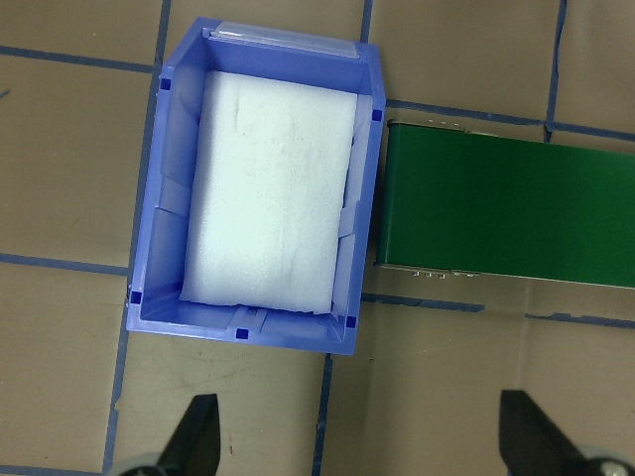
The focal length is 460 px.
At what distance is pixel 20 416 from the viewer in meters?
0.52

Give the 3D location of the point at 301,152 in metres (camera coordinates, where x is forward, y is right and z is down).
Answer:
(0.520, -0.022, -0.099)

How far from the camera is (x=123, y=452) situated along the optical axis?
1.733 feet

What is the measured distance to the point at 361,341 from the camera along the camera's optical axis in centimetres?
55.2

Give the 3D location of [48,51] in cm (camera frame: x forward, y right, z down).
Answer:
(53.0, -31.5, -21.9)

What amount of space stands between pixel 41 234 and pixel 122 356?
16.8 centimetres

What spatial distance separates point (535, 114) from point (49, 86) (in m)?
0.58

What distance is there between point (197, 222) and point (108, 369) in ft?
0.66

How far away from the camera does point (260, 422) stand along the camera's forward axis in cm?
54.1

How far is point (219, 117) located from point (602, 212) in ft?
1.44

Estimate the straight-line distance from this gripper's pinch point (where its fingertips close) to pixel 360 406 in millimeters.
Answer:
416

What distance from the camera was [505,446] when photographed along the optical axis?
0.464ft

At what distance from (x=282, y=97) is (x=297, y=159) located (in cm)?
7.2

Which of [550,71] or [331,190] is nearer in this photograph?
[331,190]

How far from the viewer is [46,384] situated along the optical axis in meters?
0.52

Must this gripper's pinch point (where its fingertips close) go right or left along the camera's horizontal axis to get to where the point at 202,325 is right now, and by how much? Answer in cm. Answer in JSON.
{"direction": "left", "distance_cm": 11.5}

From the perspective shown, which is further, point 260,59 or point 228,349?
point 228,349

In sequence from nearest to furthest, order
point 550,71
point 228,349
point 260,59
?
point 260,59, point 228,349, point 550,71

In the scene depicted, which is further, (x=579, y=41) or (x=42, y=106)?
(x=579, y=41)

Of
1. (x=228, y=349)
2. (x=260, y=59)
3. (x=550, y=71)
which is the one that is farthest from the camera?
(x=550, y=71)

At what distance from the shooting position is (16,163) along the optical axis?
0.53 metres

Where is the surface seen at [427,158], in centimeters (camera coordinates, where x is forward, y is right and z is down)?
(49.0, 11.4, -8.7)

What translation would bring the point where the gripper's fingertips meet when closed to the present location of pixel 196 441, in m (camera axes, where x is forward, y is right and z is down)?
(-0.039, -0.045, -0.004)

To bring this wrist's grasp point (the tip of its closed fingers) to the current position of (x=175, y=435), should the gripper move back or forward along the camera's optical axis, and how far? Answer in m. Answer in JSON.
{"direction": "back", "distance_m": 0.040}

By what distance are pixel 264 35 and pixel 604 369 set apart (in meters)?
0.57

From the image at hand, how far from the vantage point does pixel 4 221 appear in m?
0.52

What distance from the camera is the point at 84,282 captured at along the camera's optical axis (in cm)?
52.8
